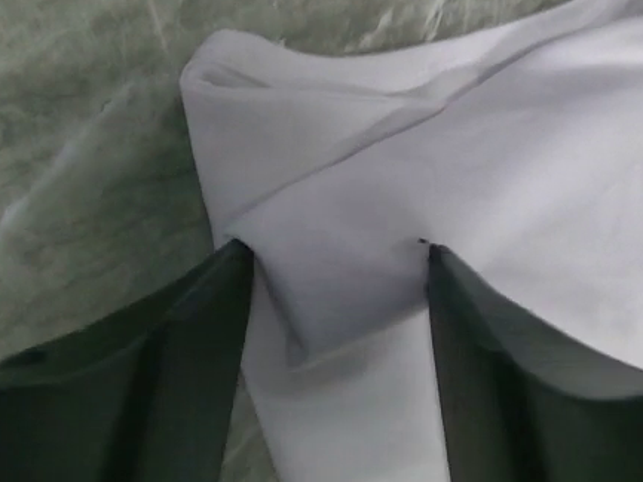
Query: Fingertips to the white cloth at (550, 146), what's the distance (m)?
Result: 0.092 metres
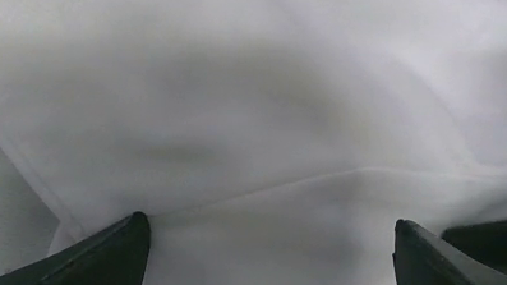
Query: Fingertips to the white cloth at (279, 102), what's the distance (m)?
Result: 0.043 metres
